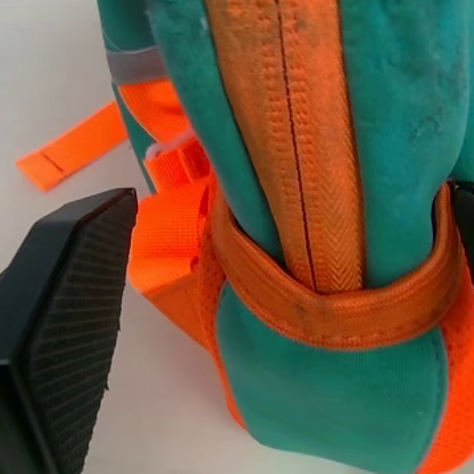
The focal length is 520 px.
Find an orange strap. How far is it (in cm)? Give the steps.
Pixel: (57, 168)
Edges: (64, 132), (85, 165)
Apparent size = √((85 - 64)² + (165 - 132)²) = 39 px
True size ≈ 2.3 cm
Distance from the camera = focal length × true size / apparent size = 520 × 2.3 / 39 = 30.7 cm
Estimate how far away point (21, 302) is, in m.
0.063
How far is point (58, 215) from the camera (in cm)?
8.0
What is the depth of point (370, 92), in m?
0.070
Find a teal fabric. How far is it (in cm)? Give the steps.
Pixel: (363, 409)
Edges: (224, 362), (443, 410)
Apparent size = √((443 - 224)² + (410 - 362)²) = 224 px
True size ≈ 4.7 cm
Distance from the camera = focal length × true size / apparent size = 520 × 4.7 / 224 = 10.9 cm
